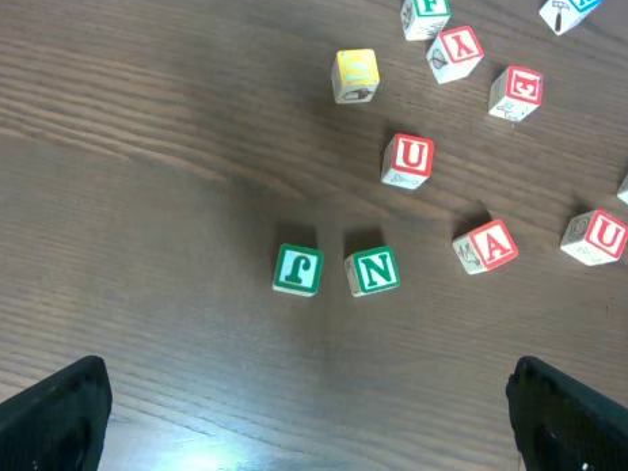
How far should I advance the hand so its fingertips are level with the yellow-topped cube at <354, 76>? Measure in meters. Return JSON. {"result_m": 0.293}
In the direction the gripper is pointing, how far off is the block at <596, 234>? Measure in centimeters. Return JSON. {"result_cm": 22.6}
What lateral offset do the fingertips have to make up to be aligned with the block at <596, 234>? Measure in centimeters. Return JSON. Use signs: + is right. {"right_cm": 22.1}
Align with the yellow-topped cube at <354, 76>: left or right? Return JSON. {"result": "right"}
